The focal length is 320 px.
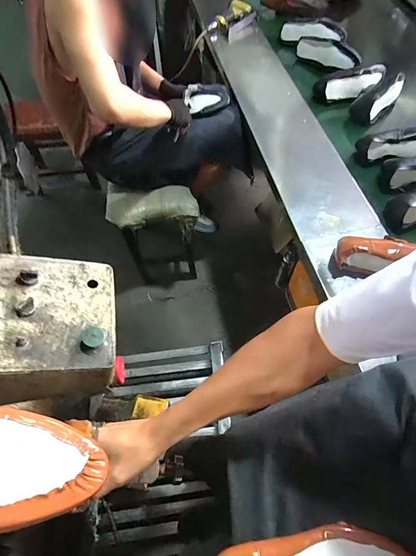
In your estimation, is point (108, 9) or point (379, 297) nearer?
point (379, 297)

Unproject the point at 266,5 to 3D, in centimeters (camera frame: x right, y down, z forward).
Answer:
(25.6, -117.1, 143.2)

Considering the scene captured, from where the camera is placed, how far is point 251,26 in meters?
1.320

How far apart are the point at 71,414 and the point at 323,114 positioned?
49.24 inches

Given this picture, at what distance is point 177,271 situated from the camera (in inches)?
59.76

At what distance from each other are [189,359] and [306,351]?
0.796m

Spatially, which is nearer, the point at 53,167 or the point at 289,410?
the point at 289,410

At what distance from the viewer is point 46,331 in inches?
22.57

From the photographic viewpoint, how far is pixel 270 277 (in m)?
1.544

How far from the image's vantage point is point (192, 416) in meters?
0.395

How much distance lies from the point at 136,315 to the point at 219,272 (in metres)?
0.437

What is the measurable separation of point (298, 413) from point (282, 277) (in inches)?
38.34

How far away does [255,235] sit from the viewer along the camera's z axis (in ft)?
4.893

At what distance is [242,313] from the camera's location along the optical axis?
1.552 meters

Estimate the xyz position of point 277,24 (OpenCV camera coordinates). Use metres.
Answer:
(0.316, -1.137, 1.489)

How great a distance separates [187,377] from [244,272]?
0.646 meters

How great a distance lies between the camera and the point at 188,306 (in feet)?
4.976

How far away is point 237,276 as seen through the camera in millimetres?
1550

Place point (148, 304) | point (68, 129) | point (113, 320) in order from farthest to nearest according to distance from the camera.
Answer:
point (148, 304)
point (68, 129)
point (113, 320)

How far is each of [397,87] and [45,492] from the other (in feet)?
4.655

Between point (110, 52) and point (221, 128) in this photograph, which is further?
point (221, 128)

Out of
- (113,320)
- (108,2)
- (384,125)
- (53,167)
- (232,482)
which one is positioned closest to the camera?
(232,482)

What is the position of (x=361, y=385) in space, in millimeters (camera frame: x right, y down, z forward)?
(243, 172, 481)
